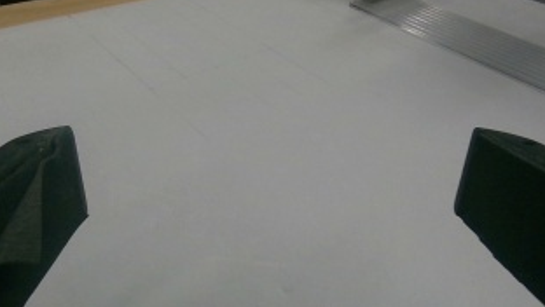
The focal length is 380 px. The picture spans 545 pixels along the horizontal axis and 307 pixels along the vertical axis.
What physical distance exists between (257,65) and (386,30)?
6.66 inches

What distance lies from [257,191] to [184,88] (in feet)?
0.378

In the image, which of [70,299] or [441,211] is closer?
[70,299]

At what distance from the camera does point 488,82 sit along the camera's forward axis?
35.1 cm

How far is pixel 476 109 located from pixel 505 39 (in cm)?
16.9

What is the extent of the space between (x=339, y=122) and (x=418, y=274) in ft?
0.404

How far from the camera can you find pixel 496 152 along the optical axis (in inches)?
3.23

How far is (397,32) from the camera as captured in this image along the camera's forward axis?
16.29 inches

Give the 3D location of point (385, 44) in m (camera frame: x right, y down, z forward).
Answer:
(0.111, -0.108, 0.385)

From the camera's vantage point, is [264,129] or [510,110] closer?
[264,129]

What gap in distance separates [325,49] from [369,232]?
20.9cm

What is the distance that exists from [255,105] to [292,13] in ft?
0.601

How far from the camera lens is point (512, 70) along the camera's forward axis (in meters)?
0.371

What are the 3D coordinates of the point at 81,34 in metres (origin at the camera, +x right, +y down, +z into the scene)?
(-0.171, -0.107, 0.332)

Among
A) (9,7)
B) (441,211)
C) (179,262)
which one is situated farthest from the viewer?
(9,7)

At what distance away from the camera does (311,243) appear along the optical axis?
197 mm

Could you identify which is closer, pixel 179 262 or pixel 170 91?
pixel 179 262

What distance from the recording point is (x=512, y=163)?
7.9 cm

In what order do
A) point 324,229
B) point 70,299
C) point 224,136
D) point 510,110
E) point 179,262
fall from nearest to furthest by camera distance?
1. point 70,299
2. point 179,262
3. point 324,229
4. point 224,136
5. point 510,110

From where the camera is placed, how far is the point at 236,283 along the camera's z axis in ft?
0.574

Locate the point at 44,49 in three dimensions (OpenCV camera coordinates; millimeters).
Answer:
(-190, -87, 307)

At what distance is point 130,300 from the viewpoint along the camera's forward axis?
0.161 m

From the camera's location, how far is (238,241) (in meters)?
0.192
